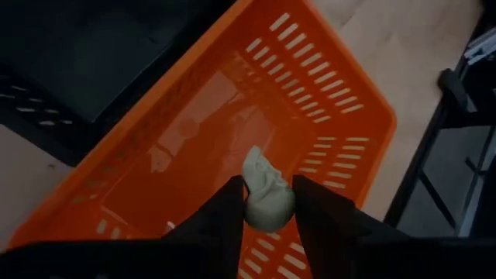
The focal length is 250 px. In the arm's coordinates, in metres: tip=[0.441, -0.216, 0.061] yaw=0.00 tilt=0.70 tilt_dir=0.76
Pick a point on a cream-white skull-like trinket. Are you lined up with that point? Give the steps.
Cream-white skull-like trinket: pixel (266, 196)
Going straight down, the gripper lands at: (219, 180)
Error right in the picture ≈ -0.012 m, ignoring height (the point only appears right of the landing spot because of the viewpoint)
Error up in the picture ≈ -0.003 m
Picture right, in the arm's axes = (cos(yaw), sin(yaw)) = (cos(0.00), sin(0.00)) = (1.000, 0.000)
Picture up, in the arm's axes = (-sin(yaw), cos(yaw)) = (0.000, 1.000)
Move = error right × picture right + error up × picture up = -0.012 × (1.000, 0.000) + (-0.003) × (0.000, 1.000) = (-0.012, -0.003) m
Goal = tip + move = (0.441, -0.216) + (-0.012, -0.003) = (0.429, -0.219) m
Distance to move = √((-0.012)² + (-0.003)²) = 0.012 m
Lined up (within 0.02 m)? 0.012 < 0.02, so yes
